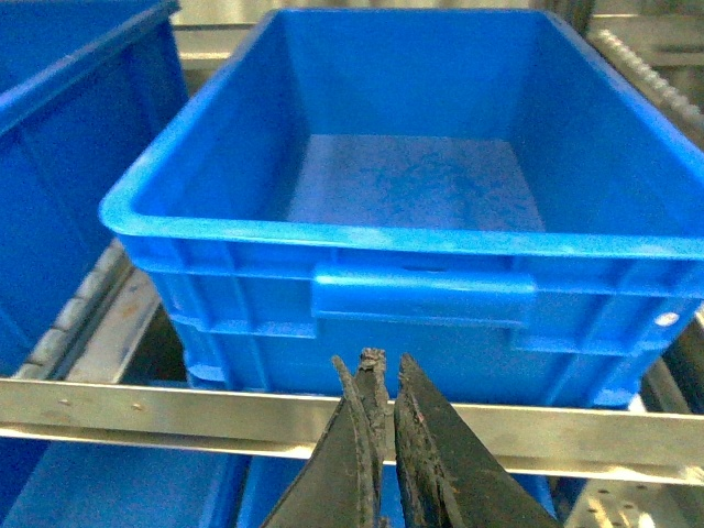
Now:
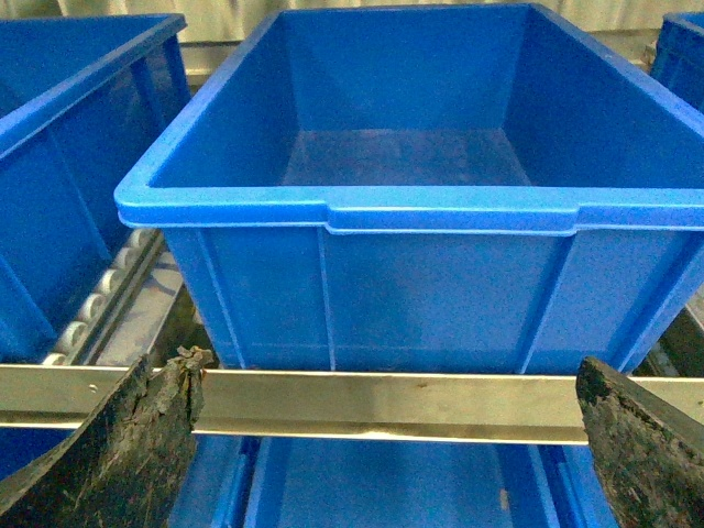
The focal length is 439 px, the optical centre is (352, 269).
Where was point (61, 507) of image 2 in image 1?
on the gripper
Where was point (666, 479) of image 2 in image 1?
on the gripper
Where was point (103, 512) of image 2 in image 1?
on the gripper
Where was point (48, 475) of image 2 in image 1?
on the gripper
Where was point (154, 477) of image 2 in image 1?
on the gripper
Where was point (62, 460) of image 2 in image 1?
on the gripper
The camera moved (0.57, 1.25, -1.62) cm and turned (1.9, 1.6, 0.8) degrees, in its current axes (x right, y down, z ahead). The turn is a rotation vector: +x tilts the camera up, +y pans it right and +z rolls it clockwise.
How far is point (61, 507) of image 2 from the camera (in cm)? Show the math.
In image 1: it moves with the camera, so can't triangulate
Depth by eye ~ 6.0 cm
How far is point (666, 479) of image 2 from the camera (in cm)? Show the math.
In image 1: it moves with the camera, so can't triangulate
Depth by eye ~ 7.4 cm
